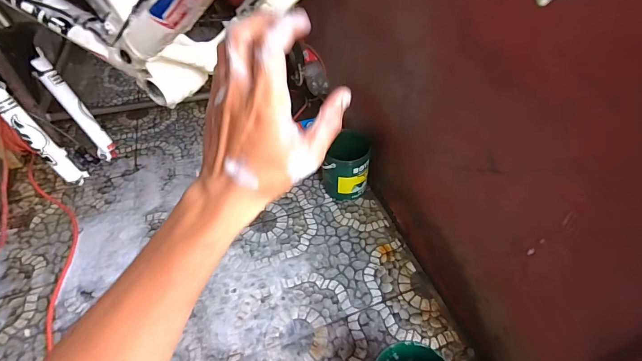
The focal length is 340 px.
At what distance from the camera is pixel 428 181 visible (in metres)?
0.90

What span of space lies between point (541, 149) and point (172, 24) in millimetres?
545

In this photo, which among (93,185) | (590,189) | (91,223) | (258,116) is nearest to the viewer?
(258,116)

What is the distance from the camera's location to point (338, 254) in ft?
3.52

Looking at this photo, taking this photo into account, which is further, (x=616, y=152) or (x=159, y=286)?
(x=616, y=152)

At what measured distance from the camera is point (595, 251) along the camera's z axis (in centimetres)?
48.0

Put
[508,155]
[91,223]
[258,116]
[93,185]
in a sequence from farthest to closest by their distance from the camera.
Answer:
[93,185], [91,223], [508,155], [258,116]

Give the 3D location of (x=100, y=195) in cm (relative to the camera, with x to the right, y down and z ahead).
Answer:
(-77.3, 4.9, 126.8)

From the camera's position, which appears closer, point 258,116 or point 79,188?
point 258,116

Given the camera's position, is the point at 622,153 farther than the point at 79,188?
No

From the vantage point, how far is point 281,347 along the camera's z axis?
2.928 feet

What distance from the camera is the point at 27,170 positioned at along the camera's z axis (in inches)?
52.29

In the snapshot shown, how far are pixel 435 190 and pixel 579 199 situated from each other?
39.5 cm

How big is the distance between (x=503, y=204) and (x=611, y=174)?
0.784ft

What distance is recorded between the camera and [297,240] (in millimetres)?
1114

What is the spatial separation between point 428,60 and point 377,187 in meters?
0.55

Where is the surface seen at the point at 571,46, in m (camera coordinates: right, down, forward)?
(0.341, -0.183, 0.426)

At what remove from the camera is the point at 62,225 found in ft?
3.84

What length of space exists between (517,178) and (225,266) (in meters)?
0.85

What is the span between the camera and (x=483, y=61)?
61.0cm

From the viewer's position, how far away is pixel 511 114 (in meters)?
0.57

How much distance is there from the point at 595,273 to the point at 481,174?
26.4cm

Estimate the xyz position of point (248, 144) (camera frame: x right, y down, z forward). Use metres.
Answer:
(-0.053, -0.027, 0.255)
